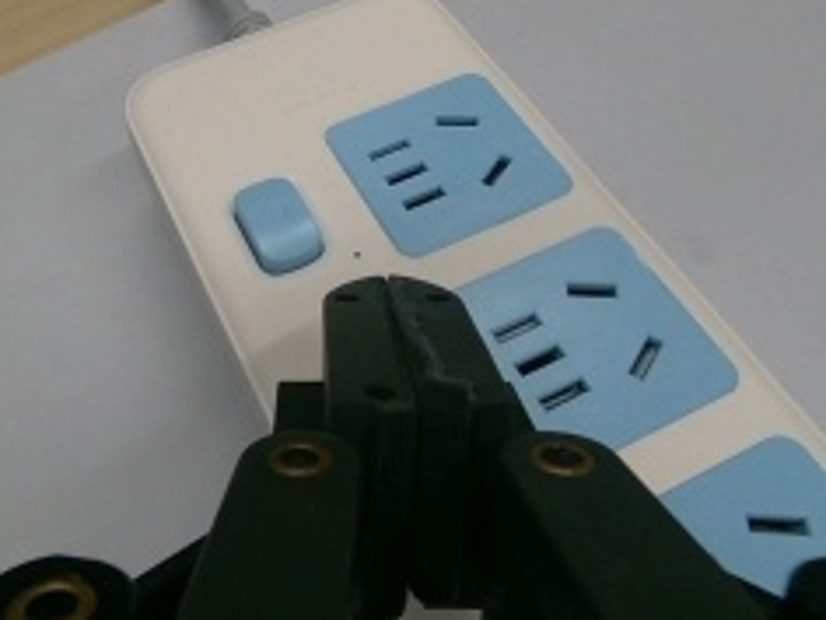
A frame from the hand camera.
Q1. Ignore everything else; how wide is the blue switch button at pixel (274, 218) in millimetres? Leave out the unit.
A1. 11

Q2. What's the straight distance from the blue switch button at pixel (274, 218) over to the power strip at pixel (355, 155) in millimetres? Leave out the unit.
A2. 21

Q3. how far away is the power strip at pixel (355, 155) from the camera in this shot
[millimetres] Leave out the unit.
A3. 139

